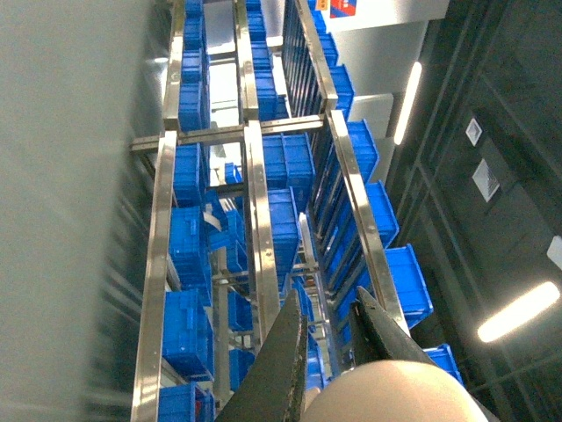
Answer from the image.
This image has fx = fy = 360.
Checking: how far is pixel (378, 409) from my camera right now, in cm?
7.6 centimeters
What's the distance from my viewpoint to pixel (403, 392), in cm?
6.3 centimeters
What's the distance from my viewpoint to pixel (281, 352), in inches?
2.9 inches
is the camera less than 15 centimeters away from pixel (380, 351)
yes
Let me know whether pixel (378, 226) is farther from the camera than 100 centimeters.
yes
